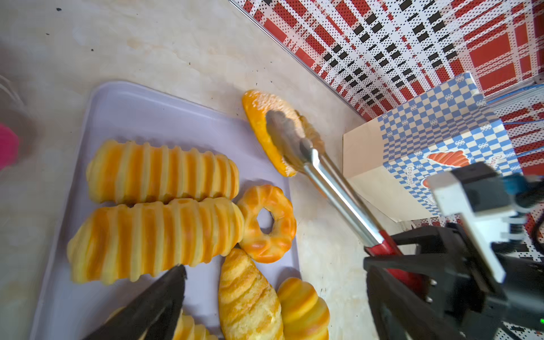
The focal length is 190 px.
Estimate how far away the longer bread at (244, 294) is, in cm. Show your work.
True size ≈ 6.5 cm
Edge pixels: (218, 296), (275, 293)
Apparent size = √((275 − 218)² + (296 − 293)²) = 57 px
Depth = focal length × true size ÷ apparent size = 190 × 6.5 ÷ 57 = 21.7 cm
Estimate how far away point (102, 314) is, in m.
0.164
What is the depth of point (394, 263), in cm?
20.3
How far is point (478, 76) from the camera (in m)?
0.585
